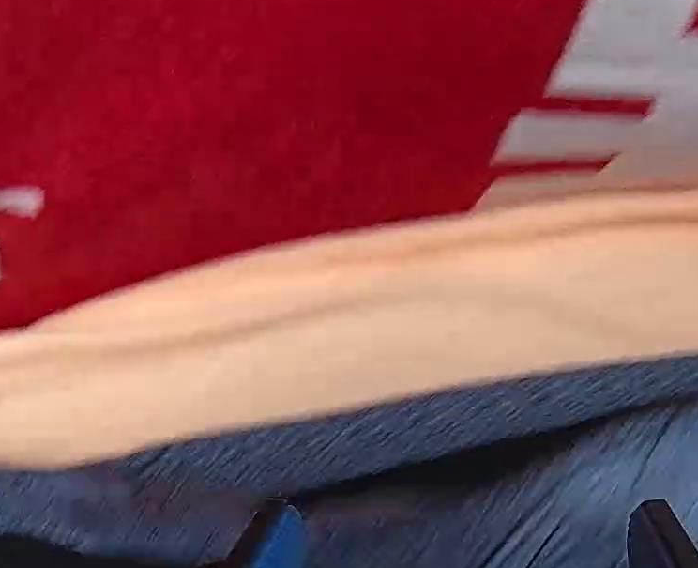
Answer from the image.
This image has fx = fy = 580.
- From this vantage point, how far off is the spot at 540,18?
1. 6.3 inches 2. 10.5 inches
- 1
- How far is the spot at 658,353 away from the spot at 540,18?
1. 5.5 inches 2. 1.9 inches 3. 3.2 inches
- 1
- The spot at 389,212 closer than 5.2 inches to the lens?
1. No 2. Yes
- 1
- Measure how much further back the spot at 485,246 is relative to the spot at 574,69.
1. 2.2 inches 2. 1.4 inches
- 1
